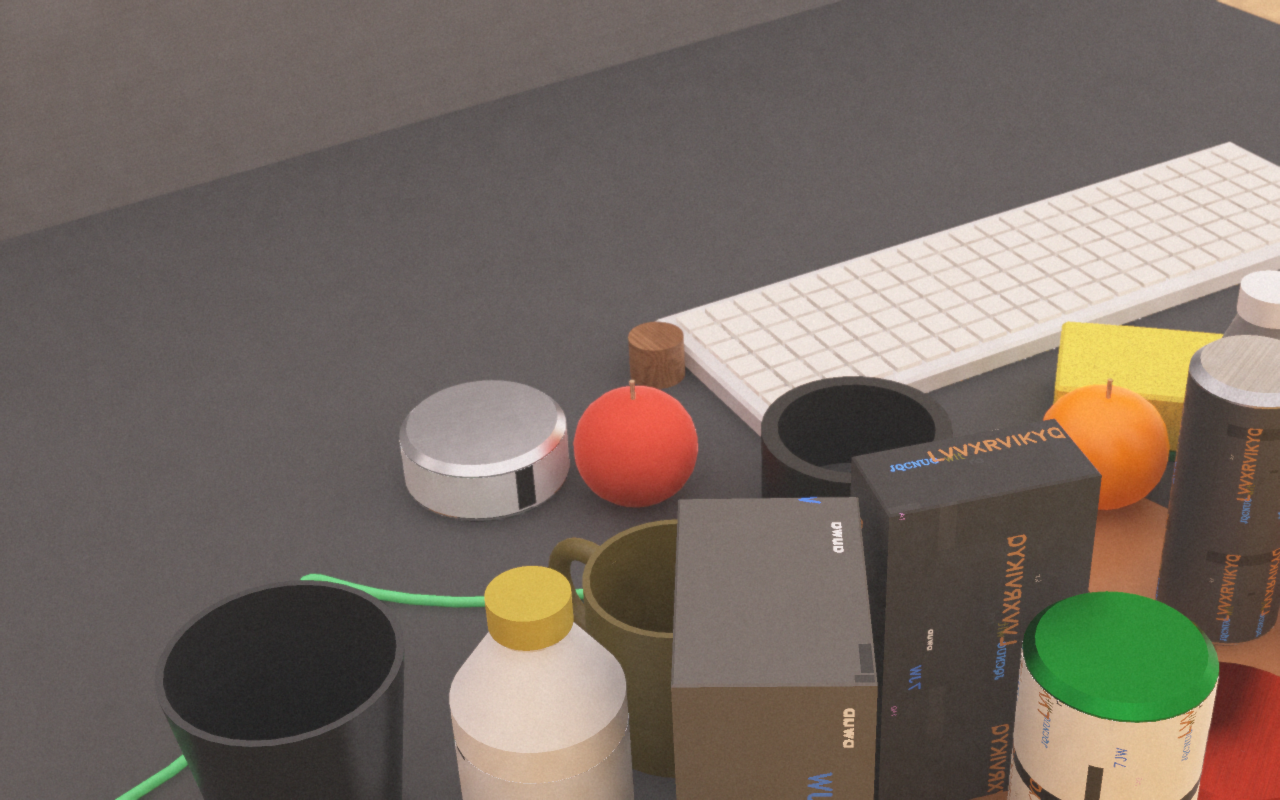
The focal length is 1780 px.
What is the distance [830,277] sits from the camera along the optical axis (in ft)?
3.440

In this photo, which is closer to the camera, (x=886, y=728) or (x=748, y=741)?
(x=748, y=741)

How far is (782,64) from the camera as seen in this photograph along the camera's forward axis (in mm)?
1359

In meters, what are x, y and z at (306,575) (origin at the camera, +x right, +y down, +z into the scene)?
(-0.162, 0.085, 0.864)

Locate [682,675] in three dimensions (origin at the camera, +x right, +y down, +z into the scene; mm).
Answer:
(14, 88, 567)

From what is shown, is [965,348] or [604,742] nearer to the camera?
[604,742]

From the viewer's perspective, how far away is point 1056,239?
1.074m

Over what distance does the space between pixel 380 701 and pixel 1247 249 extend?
646mm

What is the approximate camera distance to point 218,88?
120.7 cm

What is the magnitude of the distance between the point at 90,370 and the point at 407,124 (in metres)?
0.356

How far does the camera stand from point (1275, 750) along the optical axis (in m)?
0.689

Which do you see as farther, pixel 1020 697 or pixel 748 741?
pixel 1020 697

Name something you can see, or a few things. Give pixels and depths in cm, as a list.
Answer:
- box [772,651]: 57.5 cm
- keyboard [996,284]: 103.3 cm

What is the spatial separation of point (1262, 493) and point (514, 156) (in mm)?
647

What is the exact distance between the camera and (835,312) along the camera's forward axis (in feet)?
3.329

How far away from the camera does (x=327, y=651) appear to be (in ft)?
2.309

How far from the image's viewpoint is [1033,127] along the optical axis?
1246 mm

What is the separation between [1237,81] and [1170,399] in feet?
1.629
